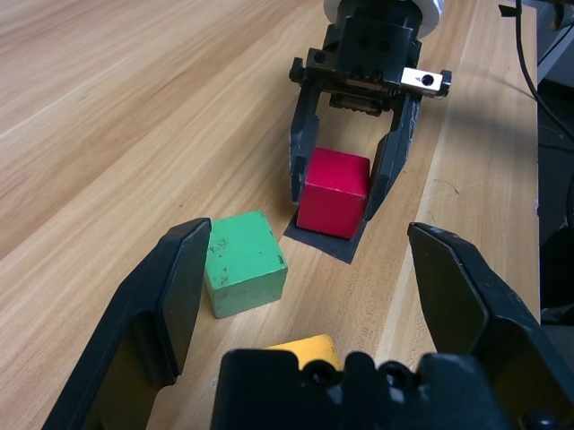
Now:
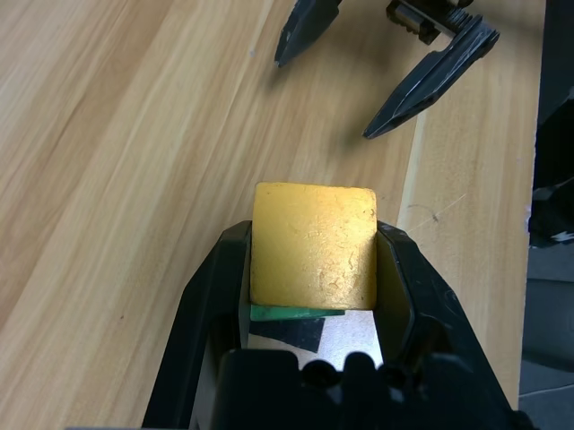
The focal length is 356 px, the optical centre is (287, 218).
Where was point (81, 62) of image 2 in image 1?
[188, 54]
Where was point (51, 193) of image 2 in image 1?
[144, 118]
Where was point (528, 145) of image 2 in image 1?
[532, 161]
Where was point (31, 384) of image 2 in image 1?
[89, 236]
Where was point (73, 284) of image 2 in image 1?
[145, 176]
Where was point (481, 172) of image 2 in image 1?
[494, 170]
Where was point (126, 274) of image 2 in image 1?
[191, 178]
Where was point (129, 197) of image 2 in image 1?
[206, 132]
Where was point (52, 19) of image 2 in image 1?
[174, 30]
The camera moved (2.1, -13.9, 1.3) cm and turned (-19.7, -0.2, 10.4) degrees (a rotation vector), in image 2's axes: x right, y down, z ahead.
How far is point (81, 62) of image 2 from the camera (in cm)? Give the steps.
Match in image 1: (188, 54)
Lens distortion: small
With the camera's turn undone = (188, 54) rotated by (19.7, 0.2, -10.4) degrees = (116, -100)
Shift in y = -100 - 62 = -162 px
Pixels from centre = -100 - 218 = -318 px
Depth = (focal length * move down - pixels from centre * move ahead) / shift = (356 * (-13.9) - (-318) * 1.3) / (-162) = (-4948.4 - (-413.4)) / (-162) = -4535 / (-162) = 28.0 cm
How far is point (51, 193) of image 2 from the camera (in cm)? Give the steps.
Match in image 1: (144, 118)
Lens distortion: small
With the camera's turn undone = (144, 118) rotated by (19.7, 0.2, -10.4) degrees = (92, 1)
Shift in y = 1 - 193 = -192 px
Pixels from centre = 1 - 218 = -217 px
Depth = (focal length * move down - pixels from centre * move ahead) / shift = (356 * (-13.9) - (-217) * 1.3) / (-192) = (-4948.4 - (-282.1)) / (-192) = -4666.3 / (-192) = 24.3 cm
